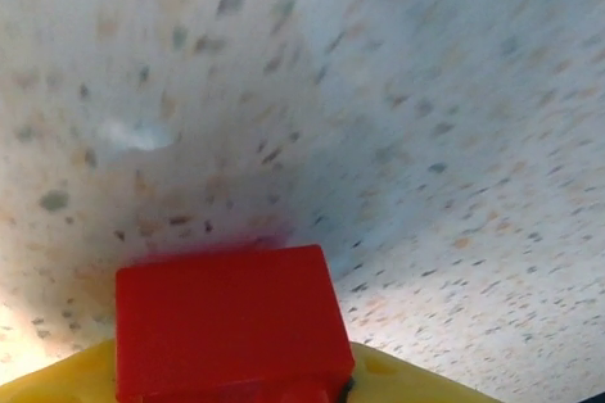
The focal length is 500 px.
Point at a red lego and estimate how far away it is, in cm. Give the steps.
Pixel: (235, 361)
Endpoints: (117, 383), (353, 365)
Size in the image = sqrt((353 - 117)^2 + (383 - 365)^2) = 237 px
True size ≈ 3.0 cm
Depth = focal length * true size / size in the image = 500 * 3.0 / 237 = 6.3 cm
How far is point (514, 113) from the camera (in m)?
0.076
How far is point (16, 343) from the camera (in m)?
0.086
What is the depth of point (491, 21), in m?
0.061
